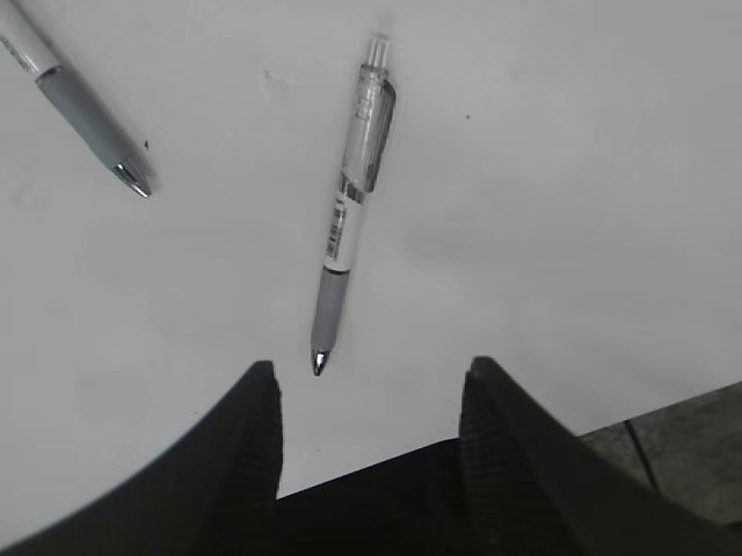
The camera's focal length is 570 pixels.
To center the blue-grey pen at column 58, row 81 on the tool axis, the gripper moves 0.112 m to the left and 0.044 m up.
The gripper-frame move from the fingertips to the grey pen at column 375, row 93 is 0.005 m to the right, 0.040 m up and 0.120 m forward.
The blue-grey pen at column 58, row 81 lies ahead of the gripper tips, along the gripper axis, by 0.123 m.
